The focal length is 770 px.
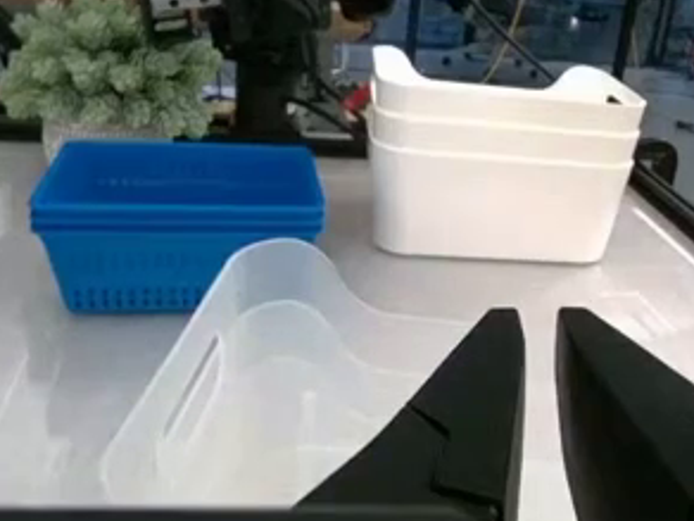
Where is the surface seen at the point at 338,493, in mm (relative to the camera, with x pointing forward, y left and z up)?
(62, 0, -18)

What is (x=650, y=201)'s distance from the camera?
674mm

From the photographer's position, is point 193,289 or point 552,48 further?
point 552,48

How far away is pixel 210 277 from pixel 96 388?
0.09m

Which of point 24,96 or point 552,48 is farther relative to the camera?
point 552,48

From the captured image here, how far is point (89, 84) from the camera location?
56.1 centimetres

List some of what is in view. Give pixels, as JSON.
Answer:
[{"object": "clear basket", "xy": [286, 381]}]

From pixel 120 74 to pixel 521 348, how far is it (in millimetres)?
524

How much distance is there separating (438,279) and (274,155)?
138 mm

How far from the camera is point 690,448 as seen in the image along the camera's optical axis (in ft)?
0.21

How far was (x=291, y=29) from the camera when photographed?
21.59 inches

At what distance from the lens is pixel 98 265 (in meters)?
0.45

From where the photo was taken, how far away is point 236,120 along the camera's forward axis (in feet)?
2.42

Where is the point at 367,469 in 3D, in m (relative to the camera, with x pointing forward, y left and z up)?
(0.065, -0.002, -0.017)

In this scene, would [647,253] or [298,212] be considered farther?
[647,253]

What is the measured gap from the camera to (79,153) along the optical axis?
1.681 feet

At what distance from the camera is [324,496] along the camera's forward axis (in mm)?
63

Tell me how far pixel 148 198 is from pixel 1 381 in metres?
0.17
